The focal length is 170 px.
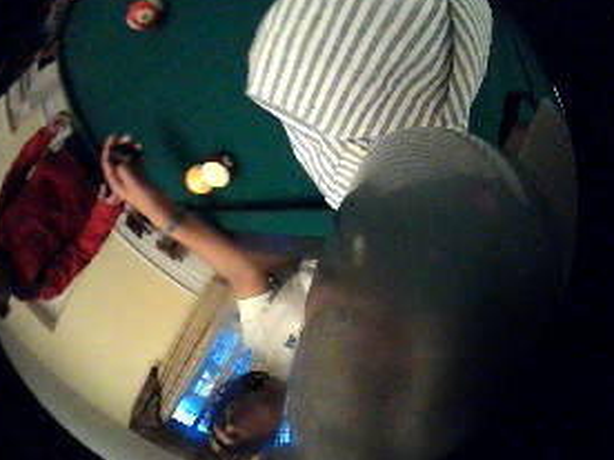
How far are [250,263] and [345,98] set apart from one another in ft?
1.267

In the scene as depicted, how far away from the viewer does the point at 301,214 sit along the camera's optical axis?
257 millimetres

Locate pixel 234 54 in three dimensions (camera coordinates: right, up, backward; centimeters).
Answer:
(-7.9, 20.7, -12.5)

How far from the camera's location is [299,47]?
0.082 metres

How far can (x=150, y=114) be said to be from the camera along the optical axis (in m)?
0.202

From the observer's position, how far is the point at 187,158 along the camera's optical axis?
27.1 cm

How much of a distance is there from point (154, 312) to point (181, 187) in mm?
2245

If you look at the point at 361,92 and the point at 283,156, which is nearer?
the point at 361,92

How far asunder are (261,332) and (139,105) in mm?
625

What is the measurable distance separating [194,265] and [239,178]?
95.82 inches

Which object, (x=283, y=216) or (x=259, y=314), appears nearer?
(x=283, y=216)

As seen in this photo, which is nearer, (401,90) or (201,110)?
(401,90)

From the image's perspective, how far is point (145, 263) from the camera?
1595 mm

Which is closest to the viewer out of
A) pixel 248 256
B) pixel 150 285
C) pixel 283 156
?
pixel 283 156

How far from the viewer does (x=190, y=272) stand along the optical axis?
6.781 feet

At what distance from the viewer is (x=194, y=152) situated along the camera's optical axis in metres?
0.255

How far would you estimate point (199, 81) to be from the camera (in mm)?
153

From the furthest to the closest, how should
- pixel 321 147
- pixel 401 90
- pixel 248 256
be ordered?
1. pixel 248 256
2. pixel 321 147
3. pixel 401 90

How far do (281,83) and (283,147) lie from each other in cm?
10.6

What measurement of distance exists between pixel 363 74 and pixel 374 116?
0.037m

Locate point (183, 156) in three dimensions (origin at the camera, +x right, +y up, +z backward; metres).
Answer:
(-0.247, 0.143, -0.270)

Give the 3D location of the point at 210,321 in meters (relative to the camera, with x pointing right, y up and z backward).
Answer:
(-1.134, -1.173, -1.806)

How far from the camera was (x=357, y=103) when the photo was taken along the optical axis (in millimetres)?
116
